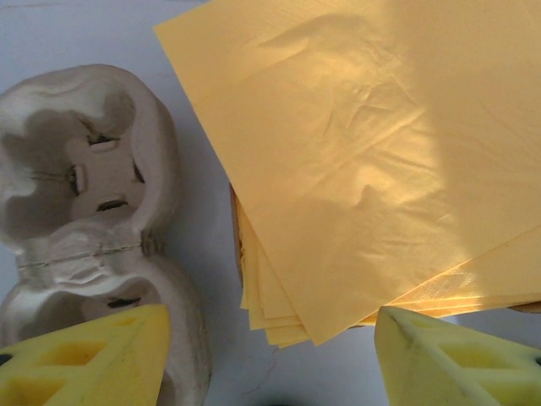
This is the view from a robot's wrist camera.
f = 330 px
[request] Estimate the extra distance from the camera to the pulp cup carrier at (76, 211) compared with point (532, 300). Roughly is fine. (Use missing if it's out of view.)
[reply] 5 centimetres
